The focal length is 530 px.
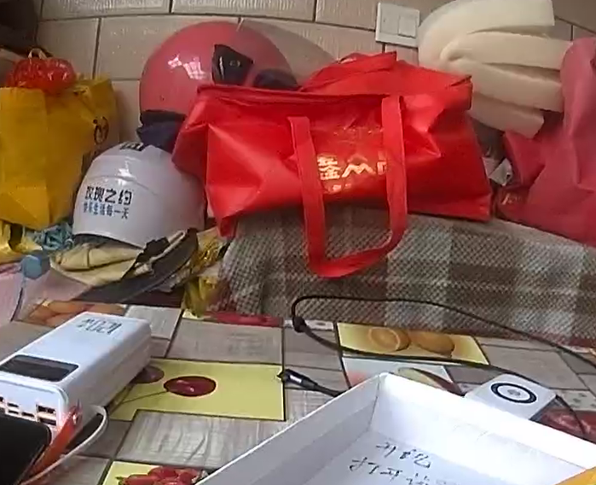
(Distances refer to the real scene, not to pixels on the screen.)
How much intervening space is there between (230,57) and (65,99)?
25.7 centimetres

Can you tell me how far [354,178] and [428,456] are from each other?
39.1 cm

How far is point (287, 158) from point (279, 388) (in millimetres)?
327

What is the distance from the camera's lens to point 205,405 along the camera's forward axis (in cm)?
35.9

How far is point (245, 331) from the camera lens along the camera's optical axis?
512mm

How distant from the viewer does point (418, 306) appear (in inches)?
26.82

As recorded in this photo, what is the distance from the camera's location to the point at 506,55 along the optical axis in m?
0.71

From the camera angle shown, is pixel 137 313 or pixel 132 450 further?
pixel 137 313

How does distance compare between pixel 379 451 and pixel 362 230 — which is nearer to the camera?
pixel 379 451

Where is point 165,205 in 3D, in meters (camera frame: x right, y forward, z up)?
(-0.191, 0.756, 0.058)

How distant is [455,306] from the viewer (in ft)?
2.23

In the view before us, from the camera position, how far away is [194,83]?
0.73 metres

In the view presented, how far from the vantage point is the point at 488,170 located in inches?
33.05

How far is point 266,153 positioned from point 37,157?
0.34 metres

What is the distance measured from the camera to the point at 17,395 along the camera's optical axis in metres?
0.28

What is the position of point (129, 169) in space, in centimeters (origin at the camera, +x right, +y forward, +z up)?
(-24.5, 75.2, 11.6)

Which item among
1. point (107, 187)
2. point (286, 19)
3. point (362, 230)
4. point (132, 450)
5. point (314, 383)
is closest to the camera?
point (132, 450)

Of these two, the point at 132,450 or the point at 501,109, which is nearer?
the point at 132,450

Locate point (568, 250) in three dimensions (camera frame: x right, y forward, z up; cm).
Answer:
(37.2, 66.2, 0.7)

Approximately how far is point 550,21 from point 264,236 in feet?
1.76

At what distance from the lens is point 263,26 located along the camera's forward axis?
840 millimetres

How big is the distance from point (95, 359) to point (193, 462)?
0.10m

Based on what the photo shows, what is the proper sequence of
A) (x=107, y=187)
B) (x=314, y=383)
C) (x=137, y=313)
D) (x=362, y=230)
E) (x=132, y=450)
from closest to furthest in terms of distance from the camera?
(x=132, y=450) → (x=314, y=383) → (x=137, y=313) → (x=362, y=230) → (x=107, y=187)
